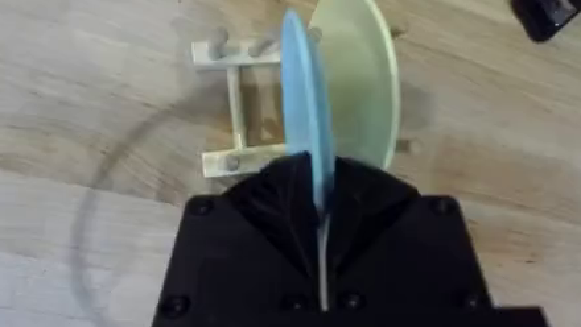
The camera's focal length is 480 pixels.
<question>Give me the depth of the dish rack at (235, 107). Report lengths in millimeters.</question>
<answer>305 mm, roughly.</answer>
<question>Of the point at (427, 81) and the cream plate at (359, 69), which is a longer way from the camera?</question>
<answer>That's the point at (427, 81).</answer>
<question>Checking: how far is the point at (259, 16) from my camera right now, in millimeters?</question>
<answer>Close to 314 mm.</answer>
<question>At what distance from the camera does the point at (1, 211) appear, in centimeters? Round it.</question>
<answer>The depth is 29 cm.</answer>
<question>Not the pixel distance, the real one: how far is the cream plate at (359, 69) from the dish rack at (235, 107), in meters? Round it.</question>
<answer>I'd say 0.10 m.</answer>
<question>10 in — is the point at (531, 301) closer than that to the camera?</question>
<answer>No</answer>
